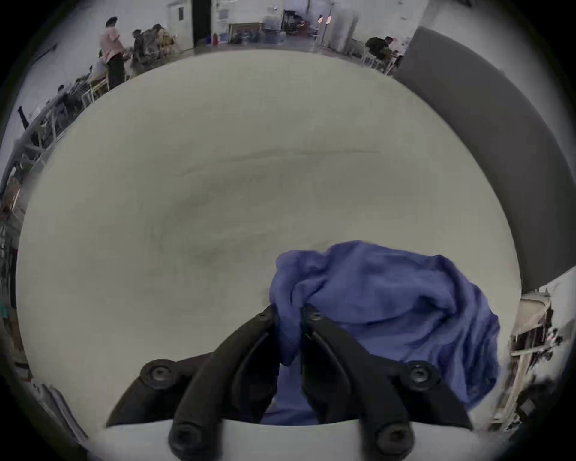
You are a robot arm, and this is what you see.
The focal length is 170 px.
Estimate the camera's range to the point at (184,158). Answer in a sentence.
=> The camera sees the point at (184,158) at a depth of 20.3 cm.
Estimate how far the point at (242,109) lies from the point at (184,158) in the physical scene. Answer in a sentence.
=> The distance from the point at (184,158) to the point at (242,109) is 13.2 cm.
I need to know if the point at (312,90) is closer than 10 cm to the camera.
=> No.
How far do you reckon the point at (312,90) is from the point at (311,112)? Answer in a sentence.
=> The Euclidean distance from the point at (312,90) to the point at (311,112) measures 11.6 cm.
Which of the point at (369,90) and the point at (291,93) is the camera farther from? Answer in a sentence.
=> Comparing how far the point at (369,90) and the point at (291,93) are from the camera, the farther is the point at (369,90).
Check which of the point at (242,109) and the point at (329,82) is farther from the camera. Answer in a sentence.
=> From the camera's viewpoint, the farther of the point at (242,109) and the point at (329,82) is the point at (329,82).
